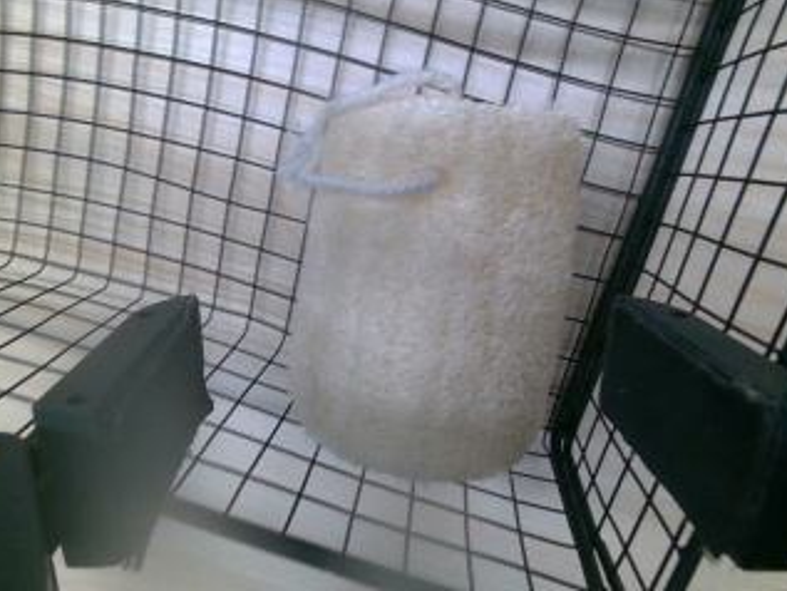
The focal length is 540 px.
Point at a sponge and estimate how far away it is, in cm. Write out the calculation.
Pixel: (425, 341)
Opposite edges: (406, 474), (457, 100)
Apparent size = sqrt((457 - 406)^2 + (474 - 100)^2) = 377 px
Actual size: about 7.6 cm
Distance from the camera = focal length * actual size / apparent size = 540 * 7.6 / 377 = 10.9 cm
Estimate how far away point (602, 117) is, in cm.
14.8
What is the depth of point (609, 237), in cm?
15.6
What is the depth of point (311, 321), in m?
0.119
